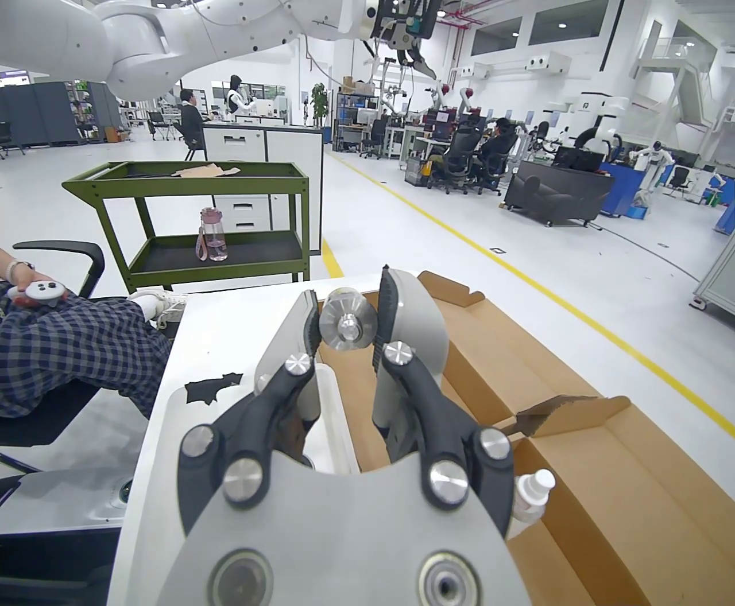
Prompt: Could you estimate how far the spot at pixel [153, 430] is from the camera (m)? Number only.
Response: 0.29

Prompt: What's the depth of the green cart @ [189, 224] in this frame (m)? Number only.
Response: 2.45

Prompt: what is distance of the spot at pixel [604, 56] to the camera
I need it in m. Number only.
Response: 4.30

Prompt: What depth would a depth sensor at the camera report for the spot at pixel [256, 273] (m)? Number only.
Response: 1.06

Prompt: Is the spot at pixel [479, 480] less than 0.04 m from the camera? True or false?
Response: false

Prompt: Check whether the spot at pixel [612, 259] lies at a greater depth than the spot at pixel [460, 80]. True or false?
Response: false

